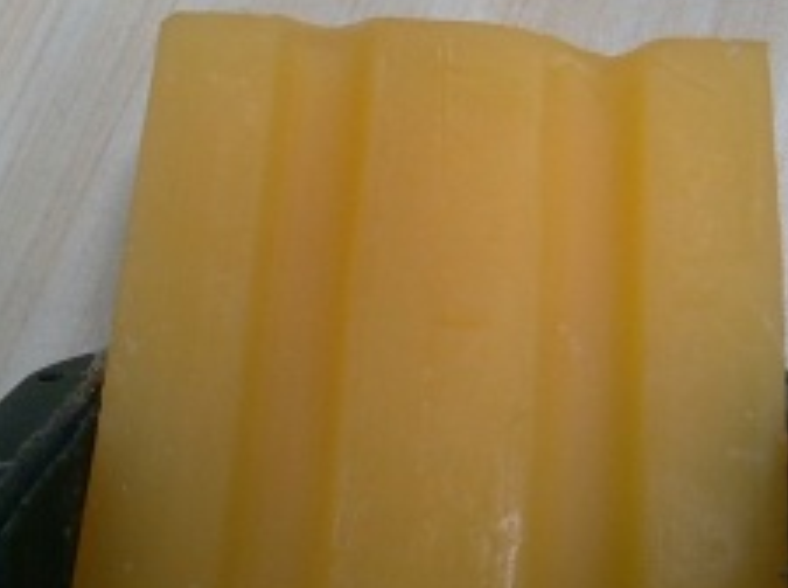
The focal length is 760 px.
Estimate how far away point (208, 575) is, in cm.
7.0
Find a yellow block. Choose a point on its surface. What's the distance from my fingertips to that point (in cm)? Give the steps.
Where the fingertips would meet: at (408, 400), depth ≈ 11.4 cm
Yellow block: at (432, 551), depth ≈ 7.0 cm
Forward = object depth - fingertip depth = 7.0 - 11.4 = -4.4 cm
Right of the fingertips ≈ -0.1 cm
Down from the fingertips ≈ 1.1 cm
Straight-line distance = √(forward² + right² + down²) = √((-4.4)² + (-0.1)² + 1.1²) = 4.5 cm
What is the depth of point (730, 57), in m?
0.081
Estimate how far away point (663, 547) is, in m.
0.070
